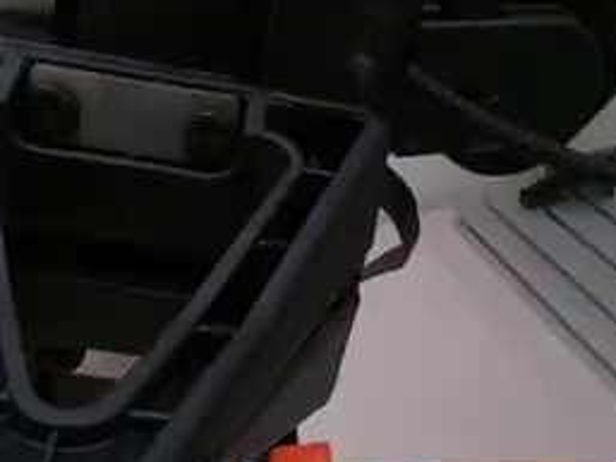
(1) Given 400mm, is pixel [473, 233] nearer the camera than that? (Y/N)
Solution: N
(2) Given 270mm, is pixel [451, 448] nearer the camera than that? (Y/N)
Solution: N
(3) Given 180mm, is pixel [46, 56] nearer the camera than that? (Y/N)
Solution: Y
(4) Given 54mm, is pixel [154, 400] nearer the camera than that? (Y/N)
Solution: N
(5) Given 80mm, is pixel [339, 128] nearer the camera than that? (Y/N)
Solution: N
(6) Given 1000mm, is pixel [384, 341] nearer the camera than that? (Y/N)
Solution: Y
